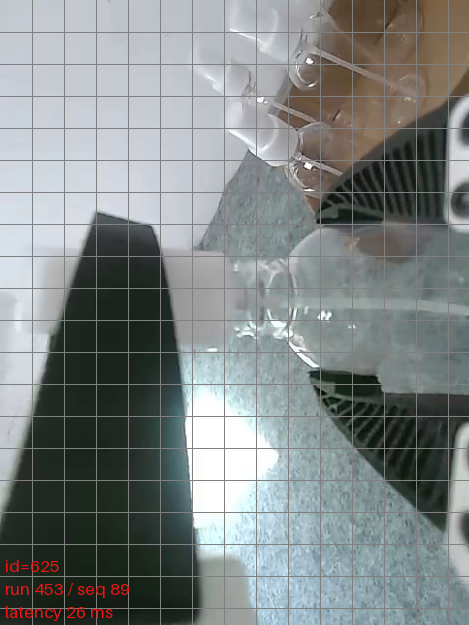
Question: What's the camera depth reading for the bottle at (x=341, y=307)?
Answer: 109 millimetres

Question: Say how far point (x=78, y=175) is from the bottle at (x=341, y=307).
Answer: 444 millimetres

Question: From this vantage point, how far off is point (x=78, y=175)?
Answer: 481 millimetres

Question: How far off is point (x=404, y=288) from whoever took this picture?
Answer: 112 millimetres

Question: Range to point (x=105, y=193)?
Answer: 506 millimetres

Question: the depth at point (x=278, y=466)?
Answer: 383 millimetres

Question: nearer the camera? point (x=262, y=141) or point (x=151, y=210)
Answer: point (x=262, y=141)

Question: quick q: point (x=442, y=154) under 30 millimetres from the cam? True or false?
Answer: false

